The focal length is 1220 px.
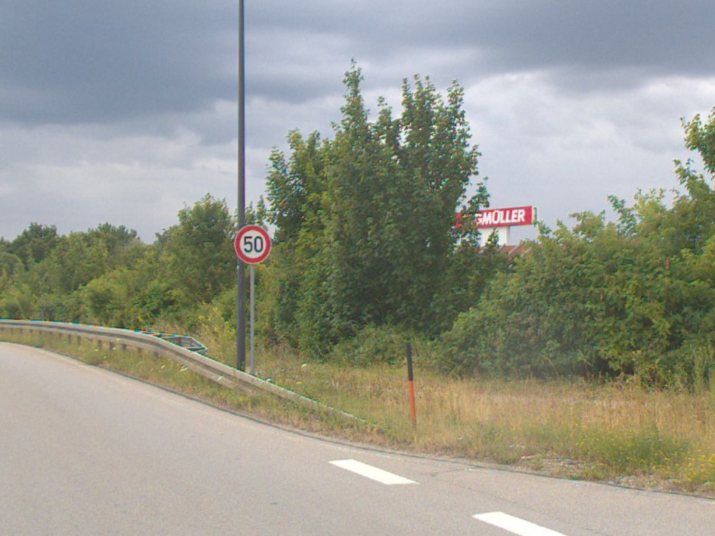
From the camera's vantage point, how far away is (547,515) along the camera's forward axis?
8.28 metres

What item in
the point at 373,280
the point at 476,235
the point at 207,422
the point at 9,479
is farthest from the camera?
the point at 373,280

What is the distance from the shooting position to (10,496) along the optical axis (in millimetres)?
9648

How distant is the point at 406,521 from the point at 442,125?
1817cm

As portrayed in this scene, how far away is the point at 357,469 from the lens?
1059 cm

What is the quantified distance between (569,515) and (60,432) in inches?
306

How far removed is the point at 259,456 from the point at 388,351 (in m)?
13.5

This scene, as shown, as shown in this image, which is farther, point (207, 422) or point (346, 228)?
point (346, 228)

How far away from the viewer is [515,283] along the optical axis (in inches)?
829

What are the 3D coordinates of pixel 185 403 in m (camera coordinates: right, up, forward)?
(-2.46, -1.85, 17.61)

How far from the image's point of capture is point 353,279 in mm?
27247

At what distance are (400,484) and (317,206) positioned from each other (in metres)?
23.9

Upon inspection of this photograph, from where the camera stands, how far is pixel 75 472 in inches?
428

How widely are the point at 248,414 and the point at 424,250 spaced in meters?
12.2

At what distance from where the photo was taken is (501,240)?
83.6ft

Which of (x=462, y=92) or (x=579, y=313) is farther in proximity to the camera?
(x=462, y=92)

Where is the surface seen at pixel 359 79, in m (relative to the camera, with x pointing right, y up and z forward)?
(0.04, 4.09, 27.87)

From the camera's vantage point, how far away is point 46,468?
11226mm

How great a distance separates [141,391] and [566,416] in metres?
9.33

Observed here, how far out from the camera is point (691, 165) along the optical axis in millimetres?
20647

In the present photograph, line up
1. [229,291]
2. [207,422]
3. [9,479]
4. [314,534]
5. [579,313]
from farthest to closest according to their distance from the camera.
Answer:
1. [229,291]
2. [579,313]
3. [207,422]
4. [9,479]
5. [314,534]

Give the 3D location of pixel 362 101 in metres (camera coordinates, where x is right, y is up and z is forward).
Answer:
(0.10, 3.58, 27.63)

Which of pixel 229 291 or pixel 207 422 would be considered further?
pixel 229 291
